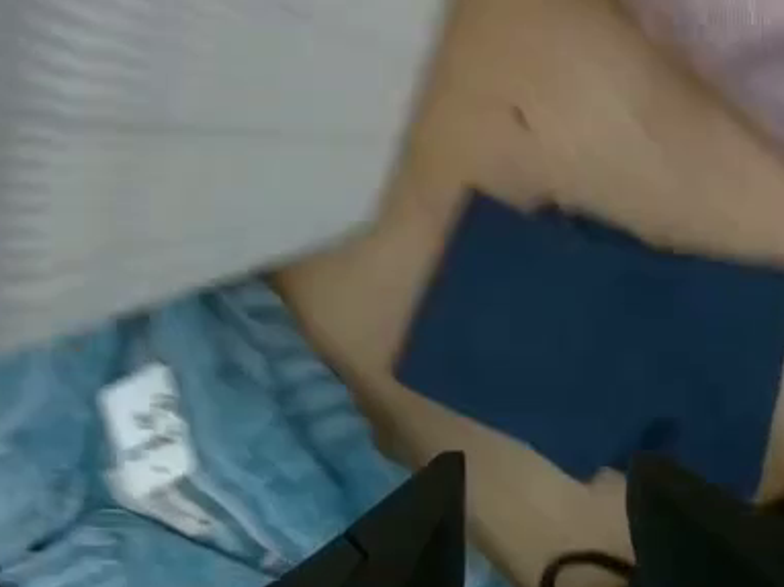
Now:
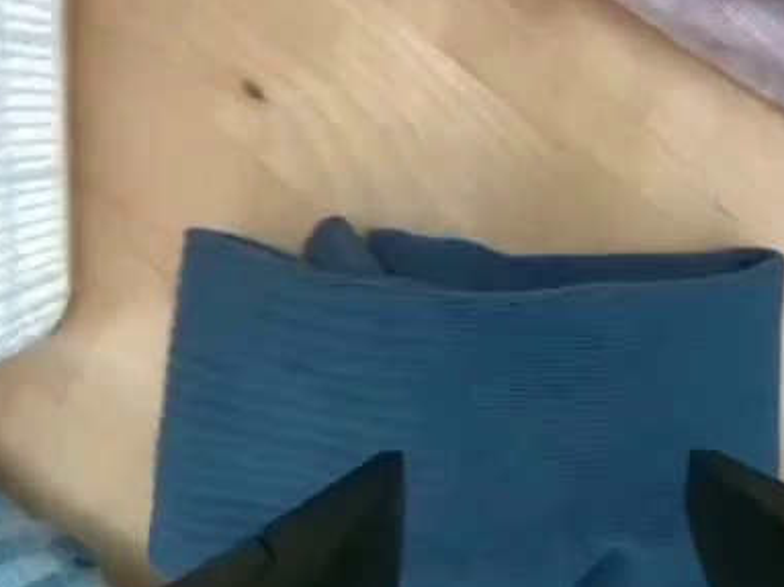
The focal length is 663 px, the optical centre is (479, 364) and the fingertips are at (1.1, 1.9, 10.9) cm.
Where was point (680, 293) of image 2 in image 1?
[742, 288]
